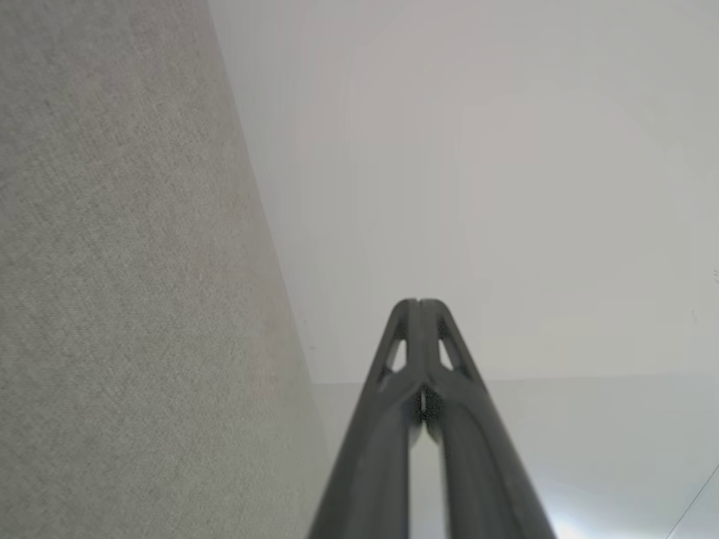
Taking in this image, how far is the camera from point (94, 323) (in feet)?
0.72

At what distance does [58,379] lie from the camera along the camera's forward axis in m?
0.20

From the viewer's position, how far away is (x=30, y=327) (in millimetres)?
188

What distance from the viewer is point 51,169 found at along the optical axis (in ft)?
0.66

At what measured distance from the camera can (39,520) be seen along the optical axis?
0.609ft

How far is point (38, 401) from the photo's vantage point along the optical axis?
0.19m

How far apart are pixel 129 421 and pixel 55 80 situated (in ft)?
0.53

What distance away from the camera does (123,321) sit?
0.781 ft

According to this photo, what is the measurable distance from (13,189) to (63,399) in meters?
0.09

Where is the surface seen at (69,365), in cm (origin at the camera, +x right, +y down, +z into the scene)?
(-12.2, 4.0, 20.5)

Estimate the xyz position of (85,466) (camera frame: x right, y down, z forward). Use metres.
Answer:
(-0.118, 0.085, 0.211)

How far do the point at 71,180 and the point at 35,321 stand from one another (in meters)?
0.06

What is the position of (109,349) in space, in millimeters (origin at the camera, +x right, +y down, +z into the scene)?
(-117, 37, 228)

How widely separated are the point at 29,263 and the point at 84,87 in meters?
0.09

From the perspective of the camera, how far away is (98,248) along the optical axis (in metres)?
0.22

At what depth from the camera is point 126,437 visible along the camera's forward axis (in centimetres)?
23.5
